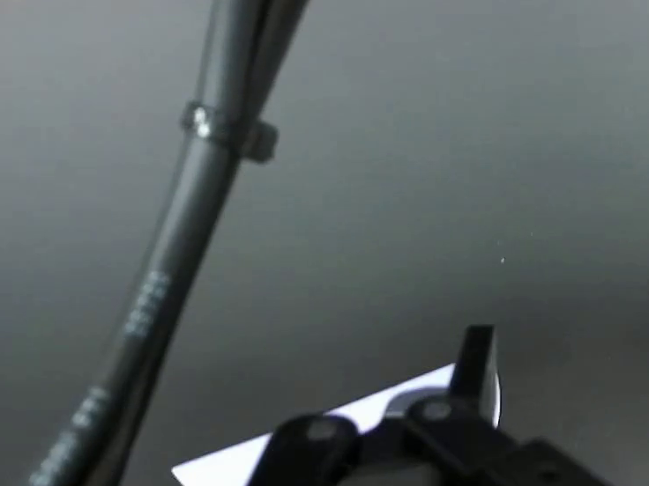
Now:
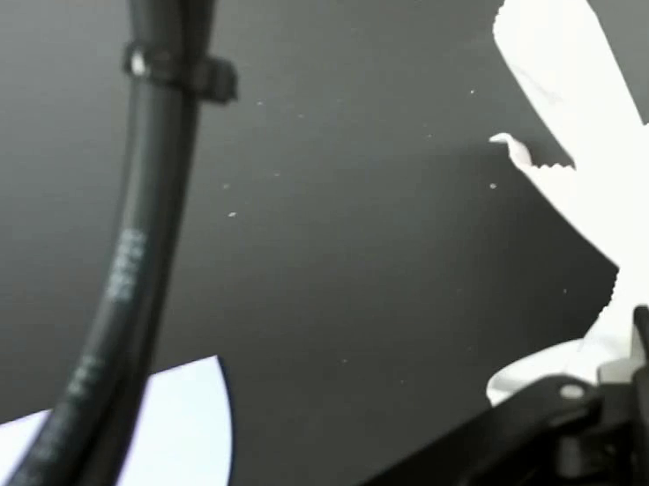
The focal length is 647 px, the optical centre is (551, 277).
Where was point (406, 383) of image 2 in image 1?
[612, 358]
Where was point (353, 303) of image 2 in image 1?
[579, 310]
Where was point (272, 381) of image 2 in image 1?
[526, 363]
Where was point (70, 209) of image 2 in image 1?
[399, 263]
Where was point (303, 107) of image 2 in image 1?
[550, 189]
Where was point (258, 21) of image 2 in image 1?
[522, 137]
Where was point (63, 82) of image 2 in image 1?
[397, 183]
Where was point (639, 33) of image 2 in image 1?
out of view
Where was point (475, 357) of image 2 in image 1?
out of view
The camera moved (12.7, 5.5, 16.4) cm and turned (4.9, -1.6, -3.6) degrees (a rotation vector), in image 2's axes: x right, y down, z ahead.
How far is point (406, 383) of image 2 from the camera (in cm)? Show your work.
Match in image 1: (612, 358)
Lens distortion: small
Corrected for the turn = (612, 358) rotated by (-4.9, 1.6, 3.6) degrees = (624, 420)
Shift in x = 624 − 406 = 218 px
Pixels from centre = 624 − 551 = 73 px
Depth = (focal length × move right − pixels from centre × move ahead) ÷ shift = (647 × 12.7 − 73 × 16.4) ÷ 218 = (8216.9 − 1197.2) ÷ 218 = 7019.7 ÷ 218 = 32.2 cm
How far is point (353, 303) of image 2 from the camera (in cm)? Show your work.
Match in image 1: (579, 310)
Lens distortion: small
Corrected for the turn = (579, 310) rotated by (-4.9, 1.6, 3.6) degrees = (594, 368)
Shift in x = 594 − 353 = 241 px
Pixels from centre = 594 − 551 = 43 px
Depth = (focal length × move right − pixels from centre × move ahead) ÷ shift = (647 × 12.7 − 43 × 16.4) ÷ 241 = (8216.9 − 705.2) ÷ 241 = 7511.7 ÷ 241 = 31.2 cm
